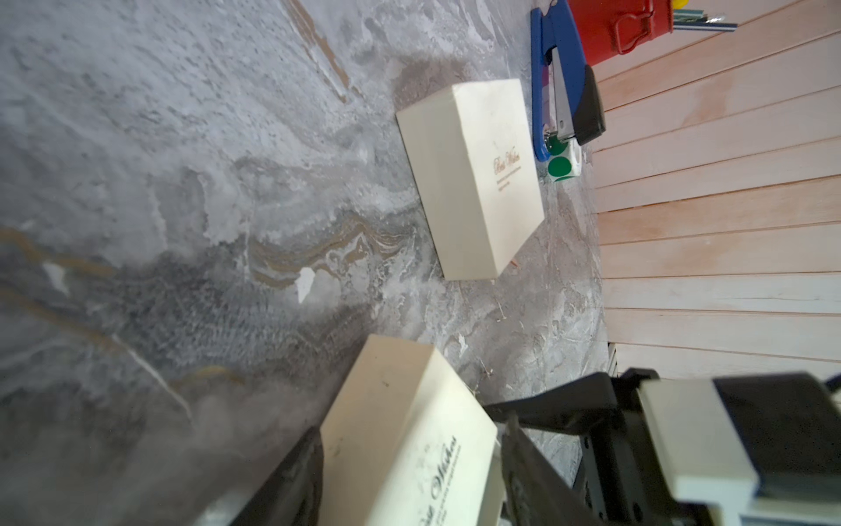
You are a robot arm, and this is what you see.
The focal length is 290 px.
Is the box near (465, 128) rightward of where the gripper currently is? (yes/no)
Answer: yes
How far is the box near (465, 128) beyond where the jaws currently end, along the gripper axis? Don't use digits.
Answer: nine centimetres
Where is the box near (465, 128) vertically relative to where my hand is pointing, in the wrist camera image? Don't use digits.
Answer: up eight centimetres
